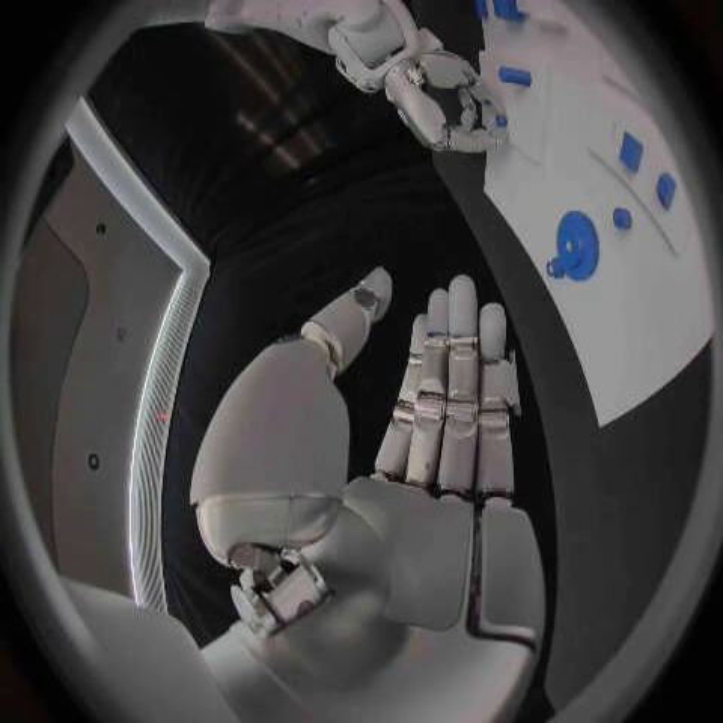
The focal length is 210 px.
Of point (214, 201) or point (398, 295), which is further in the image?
point (214, 201)

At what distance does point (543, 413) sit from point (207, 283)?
1.993 meters

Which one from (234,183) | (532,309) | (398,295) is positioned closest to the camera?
(532,309)

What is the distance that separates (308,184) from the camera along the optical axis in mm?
1108

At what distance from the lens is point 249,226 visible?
127.3 centimetres

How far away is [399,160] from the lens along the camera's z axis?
3.249ft

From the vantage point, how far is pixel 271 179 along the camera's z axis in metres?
1.059

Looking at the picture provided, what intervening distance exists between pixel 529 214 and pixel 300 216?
1.285 m

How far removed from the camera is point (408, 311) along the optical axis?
2.345 ft

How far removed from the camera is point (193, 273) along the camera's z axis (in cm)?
127.6

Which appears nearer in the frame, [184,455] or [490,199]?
[490,199]

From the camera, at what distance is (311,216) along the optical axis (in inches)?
44.11

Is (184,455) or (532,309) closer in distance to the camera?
(532,309)

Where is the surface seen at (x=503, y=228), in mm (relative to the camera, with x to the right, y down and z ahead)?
(261, -199, 300)

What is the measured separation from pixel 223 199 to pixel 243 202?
162 mm

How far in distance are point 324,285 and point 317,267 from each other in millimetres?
121

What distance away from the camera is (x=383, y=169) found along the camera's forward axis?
1.040m

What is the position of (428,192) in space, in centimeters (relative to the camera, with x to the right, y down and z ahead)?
(33.6, -70.2, 90.1)

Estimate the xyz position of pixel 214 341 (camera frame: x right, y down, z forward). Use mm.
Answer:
(-887, -96, 1038)

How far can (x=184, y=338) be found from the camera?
1.131 m

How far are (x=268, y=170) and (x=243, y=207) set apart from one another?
30.9 centimetres

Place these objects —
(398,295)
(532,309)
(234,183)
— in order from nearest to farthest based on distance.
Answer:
(532,309)
(398,295)
(234,183)

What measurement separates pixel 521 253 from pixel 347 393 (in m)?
0.574
